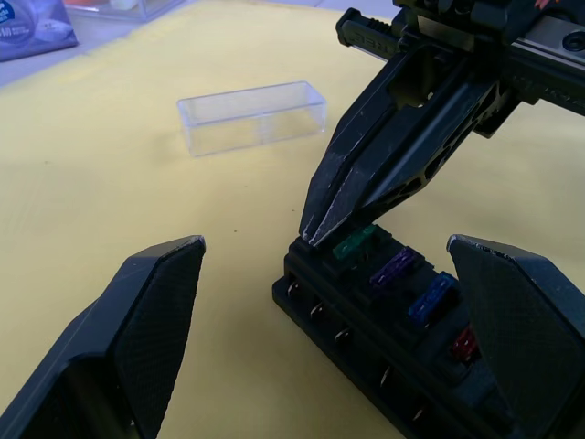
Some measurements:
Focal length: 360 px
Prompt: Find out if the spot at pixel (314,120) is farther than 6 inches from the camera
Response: Yes.

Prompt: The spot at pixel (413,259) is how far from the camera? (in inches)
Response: 4.9 inches.

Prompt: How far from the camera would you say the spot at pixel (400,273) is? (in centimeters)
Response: 12.3 centimeters.

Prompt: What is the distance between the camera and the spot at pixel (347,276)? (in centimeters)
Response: 12.3 centimeters.

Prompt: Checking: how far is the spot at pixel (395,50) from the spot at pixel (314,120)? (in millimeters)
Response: 108 millimeters.

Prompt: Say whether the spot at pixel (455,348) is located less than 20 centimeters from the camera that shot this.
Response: Yes.

